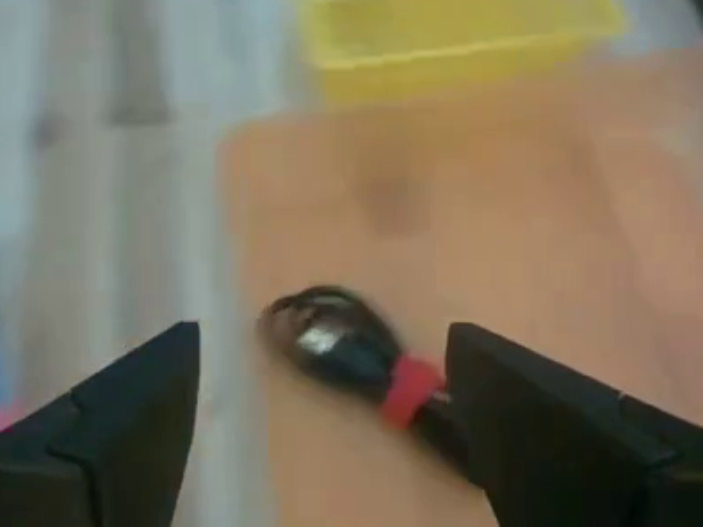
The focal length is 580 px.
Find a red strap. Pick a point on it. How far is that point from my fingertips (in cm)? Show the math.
Where the fingertips would meet: pixel (328, 344), depth ≈ 10.9 cm
Red strap: pixel (417, 380), depth ≈ 24.0 cm
Ahead = object depth - fingertip depth = 24.0 - 10.9 = 13.1 cm
Right of the fingertips ≈ 4.9 cm
Down from the fingertips ≈ 3.7 cm
Straight-line distance = sqrt(ahead^2 + right^2 + down^2) = sqrt(13.1^2 + 4.9^2 + 3.7^2) = 14.5 cm
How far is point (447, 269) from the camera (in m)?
0.289
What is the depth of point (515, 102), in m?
0.324
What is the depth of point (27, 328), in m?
0.282
